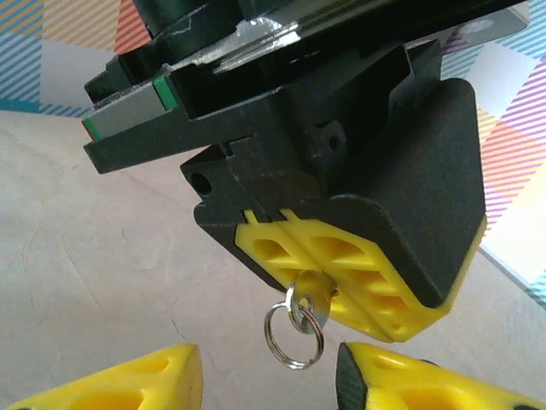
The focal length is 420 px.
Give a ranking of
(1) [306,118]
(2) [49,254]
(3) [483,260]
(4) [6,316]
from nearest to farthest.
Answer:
(1) [306,118]
(4) [6,316]
(2) [49,254]
(3) [483,260]

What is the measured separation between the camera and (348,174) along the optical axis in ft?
0.25

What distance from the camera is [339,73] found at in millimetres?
71

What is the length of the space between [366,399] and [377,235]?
0.03 meters

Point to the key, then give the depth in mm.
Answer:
(307, 300), 96 mm

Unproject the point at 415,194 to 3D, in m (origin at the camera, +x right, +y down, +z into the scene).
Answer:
(0.027, -0.002, 0.079)

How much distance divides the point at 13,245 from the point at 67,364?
0.12 m

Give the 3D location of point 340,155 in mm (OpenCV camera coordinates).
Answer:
(12, -9, 73)

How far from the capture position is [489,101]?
0.62 meters

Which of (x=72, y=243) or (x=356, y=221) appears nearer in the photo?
(x=356, y=221)

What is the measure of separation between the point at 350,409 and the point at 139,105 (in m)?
0.08

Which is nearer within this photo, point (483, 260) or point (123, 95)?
point (123, 95)

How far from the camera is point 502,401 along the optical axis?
6.5 centimetres

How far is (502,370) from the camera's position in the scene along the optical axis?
406 millimetres

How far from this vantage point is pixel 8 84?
0.53m

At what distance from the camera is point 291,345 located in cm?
34.2

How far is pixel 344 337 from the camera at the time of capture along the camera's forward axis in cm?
37.0

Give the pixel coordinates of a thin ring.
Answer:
[293,336]

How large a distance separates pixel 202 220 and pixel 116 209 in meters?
0.34
